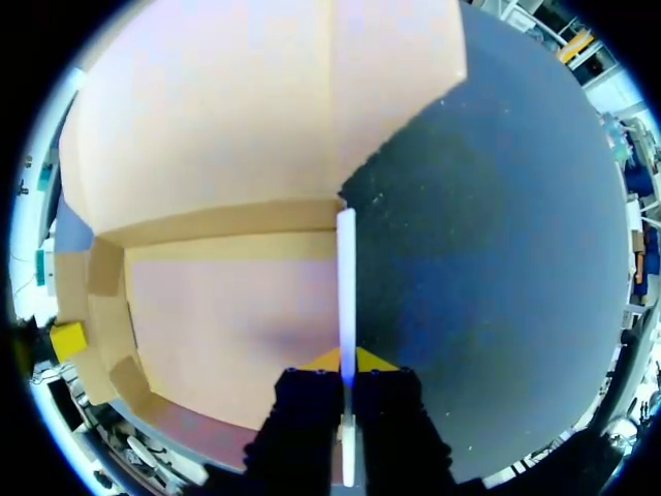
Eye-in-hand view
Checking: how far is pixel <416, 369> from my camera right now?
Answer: 11 cm
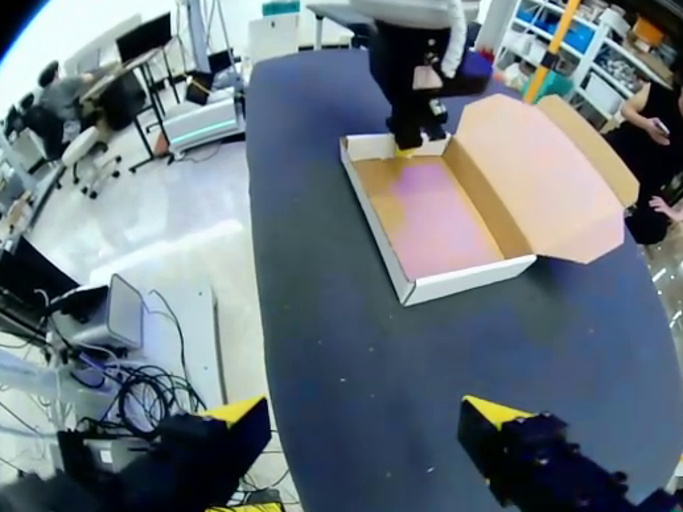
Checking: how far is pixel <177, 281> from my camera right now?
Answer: 103 cm
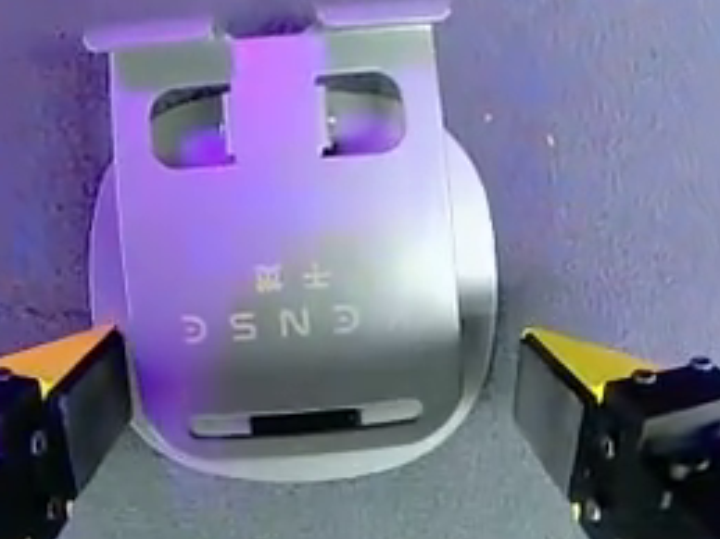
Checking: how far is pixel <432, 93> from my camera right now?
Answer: 10 cm
